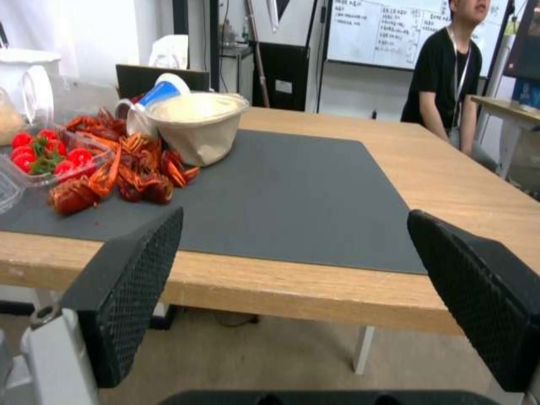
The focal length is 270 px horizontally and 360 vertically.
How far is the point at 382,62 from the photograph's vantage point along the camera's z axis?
8.020ft

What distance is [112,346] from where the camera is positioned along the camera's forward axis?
7.2 centimetres

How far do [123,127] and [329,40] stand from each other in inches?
89.54

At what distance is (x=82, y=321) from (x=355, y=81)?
9.738 ft

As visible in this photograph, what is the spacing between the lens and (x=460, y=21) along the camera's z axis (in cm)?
150.2

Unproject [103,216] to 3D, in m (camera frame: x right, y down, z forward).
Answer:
(-0.187, 0.011, 0.299)

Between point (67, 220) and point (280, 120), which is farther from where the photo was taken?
point (280, 120)

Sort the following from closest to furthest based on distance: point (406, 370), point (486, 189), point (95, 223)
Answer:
point (95, 223) → point (486, 189) → point (406, 370)

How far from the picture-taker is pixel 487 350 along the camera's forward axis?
0.262 ft

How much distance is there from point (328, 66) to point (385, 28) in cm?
55.8

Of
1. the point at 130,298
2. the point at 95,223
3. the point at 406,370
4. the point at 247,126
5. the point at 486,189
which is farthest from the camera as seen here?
the point at 406,370

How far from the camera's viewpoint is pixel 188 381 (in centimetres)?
97.1

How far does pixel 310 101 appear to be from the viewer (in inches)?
107.72

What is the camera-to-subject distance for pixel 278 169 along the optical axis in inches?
17.33

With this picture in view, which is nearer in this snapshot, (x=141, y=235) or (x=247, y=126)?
(x=141, y=235)

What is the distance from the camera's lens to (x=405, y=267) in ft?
0.850

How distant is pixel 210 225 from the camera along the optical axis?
29.8 cm

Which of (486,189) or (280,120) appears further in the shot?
(280,120)

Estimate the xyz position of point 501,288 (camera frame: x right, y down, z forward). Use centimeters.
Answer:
(6.3, 1.7, 7.4)

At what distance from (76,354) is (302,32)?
2717mm

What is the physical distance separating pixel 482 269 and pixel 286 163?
38.8 centimetres

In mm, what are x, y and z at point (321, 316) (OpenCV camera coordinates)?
(41, 71, 226)

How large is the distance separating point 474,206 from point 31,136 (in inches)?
25.00
